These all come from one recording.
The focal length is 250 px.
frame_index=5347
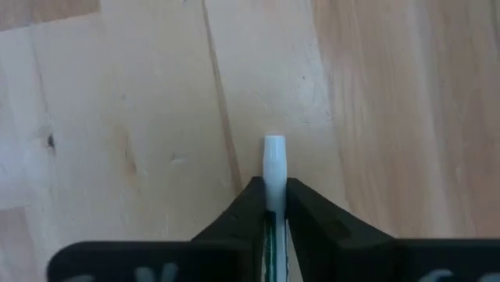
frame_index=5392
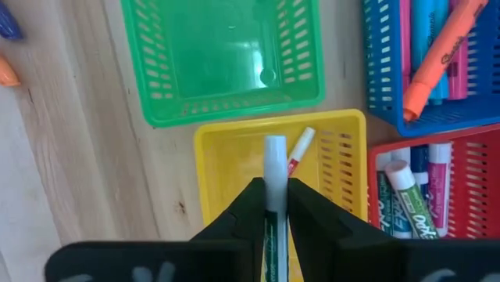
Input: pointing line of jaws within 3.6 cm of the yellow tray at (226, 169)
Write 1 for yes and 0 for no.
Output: 0
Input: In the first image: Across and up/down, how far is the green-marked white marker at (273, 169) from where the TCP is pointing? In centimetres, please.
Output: Left 0.1 cm, up 0.9 cm.
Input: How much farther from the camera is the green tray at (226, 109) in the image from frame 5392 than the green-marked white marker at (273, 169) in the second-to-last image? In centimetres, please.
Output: 5.4 cm.
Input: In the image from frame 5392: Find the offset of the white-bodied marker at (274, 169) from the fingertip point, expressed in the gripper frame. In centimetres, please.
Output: Left 0.1 cm, up 1.1 cm, back 0.7 cm.
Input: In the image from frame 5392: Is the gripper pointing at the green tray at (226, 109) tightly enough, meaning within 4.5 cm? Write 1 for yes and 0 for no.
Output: 1
